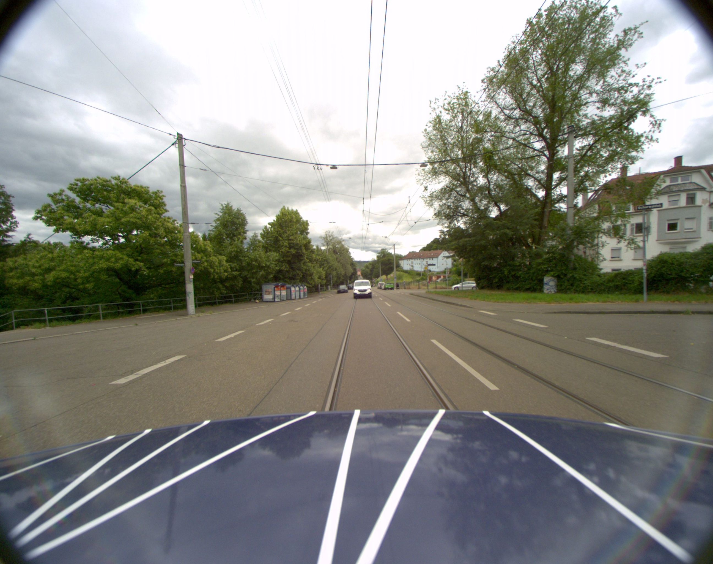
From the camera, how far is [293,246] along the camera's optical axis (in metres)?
32.5

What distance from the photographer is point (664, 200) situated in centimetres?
3090

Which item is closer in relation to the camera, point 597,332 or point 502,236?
point 597,332

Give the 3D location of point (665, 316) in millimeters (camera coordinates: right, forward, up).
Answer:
(11394, 9273, -1160)

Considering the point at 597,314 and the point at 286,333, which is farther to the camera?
the point at 597,314

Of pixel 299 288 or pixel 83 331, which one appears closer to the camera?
pixel 83 331

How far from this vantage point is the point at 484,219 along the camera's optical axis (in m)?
18.5

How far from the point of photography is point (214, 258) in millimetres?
20985

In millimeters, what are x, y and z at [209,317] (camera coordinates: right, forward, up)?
(-9773, 16470, -2120)

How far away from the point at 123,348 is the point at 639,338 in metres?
14.3

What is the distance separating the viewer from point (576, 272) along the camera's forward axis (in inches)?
621

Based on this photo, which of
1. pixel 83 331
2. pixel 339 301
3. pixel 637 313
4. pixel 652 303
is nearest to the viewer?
pixel 637 313

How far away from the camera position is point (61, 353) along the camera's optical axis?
24.1 ft

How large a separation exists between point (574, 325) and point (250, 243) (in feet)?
80.9

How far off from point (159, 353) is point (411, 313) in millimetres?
10218

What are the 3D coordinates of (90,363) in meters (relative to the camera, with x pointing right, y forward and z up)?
(-6.58, 6.15, -1.93)

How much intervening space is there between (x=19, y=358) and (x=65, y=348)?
44.2 inches

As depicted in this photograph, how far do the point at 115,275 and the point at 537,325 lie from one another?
77.7 ft

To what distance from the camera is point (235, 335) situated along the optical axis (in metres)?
8.82

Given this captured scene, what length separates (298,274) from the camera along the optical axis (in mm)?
34055

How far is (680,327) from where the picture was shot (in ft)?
24.1

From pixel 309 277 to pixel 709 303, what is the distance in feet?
113

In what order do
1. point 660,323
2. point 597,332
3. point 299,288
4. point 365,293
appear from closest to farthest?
point 597,332
point 660,323
point 365,293
point 299,288
